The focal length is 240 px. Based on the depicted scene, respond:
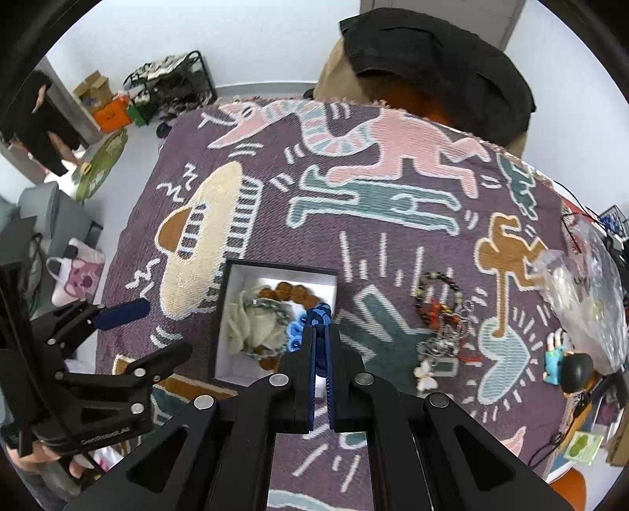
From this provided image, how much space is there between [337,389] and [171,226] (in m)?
0.310

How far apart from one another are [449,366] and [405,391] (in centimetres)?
6.1

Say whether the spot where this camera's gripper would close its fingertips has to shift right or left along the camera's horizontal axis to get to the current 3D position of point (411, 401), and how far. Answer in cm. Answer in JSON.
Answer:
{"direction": "right", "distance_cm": 3.0}

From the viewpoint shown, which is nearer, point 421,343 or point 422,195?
point 421,343

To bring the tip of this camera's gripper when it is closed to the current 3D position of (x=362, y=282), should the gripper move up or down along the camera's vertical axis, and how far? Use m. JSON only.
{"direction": "up", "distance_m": 0.023}

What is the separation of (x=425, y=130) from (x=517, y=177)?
0.654ft

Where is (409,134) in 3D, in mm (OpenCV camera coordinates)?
(139, -208, 310)

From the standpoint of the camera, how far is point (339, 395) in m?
0.074

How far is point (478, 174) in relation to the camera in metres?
0.310

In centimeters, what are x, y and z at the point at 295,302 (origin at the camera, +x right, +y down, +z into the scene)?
(-2.3, 3.3, 24.5)

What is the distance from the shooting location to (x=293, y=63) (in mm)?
1158

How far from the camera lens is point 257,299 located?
0.233 m

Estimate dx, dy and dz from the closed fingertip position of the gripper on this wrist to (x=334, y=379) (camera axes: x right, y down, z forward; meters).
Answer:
(0.005, 0.003, -0.048)

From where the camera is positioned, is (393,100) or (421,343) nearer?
(421,343)

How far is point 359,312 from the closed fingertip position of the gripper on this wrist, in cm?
13.3

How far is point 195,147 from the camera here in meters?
0.322

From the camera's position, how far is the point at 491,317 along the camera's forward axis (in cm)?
25.1

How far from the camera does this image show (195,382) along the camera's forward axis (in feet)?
0.754

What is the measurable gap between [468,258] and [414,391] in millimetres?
179

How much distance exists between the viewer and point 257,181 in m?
0.302

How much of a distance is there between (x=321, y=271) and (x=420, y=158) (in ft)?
0.815

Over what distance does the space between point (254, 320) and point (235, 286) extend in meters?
0.037

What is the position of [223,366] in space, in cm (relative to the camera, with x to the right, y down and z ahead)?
(-8.9, 8.9, 20.1)

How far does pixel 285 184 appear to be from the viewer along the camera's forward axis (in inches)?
11.80

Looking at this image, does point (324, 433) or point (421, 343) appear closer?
point (324, 433)

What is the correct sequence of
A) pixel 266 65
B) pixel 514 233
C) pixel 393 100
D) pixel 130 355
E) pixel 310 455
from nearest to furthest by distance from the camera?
pixel 310 455 < pixel 130 355 < pixel 514 233 < pixel 393 100 < pixel 266 65

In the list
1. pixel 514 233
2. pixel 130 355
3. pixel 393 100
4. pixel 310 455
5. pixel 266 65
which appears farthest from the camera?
pixel 266 65
